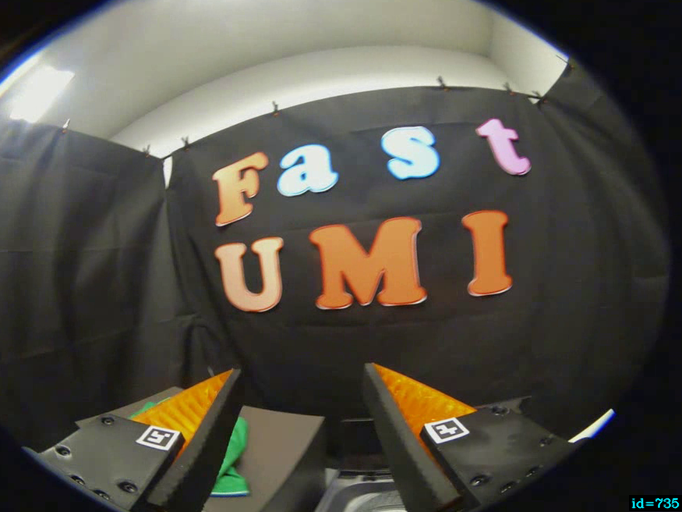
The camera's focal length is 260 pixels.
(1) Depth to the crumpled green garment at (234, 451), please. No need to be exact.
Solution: About 269 millimetres
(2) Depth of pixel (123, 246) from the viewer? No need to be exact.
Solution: About 847 millimetres
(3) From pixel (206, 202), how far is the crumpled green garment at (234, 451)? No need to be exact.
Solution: About 1202 millimetres
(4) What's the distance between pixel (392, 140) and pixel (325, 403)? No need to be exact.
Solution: About 1269 millimetres
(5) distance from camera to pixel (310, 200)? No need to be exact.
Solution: About 977 millimetres
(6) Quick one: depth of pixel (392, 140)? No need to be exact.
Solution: About 928 millimetres
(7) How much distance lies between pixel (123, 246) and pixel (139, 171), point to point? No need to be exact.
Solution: About 521 millimetres
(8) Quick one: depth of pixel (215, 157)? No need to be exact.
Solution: About 1157 millimetres
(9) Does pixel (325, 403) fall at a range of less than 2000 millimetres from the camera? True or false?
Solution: True
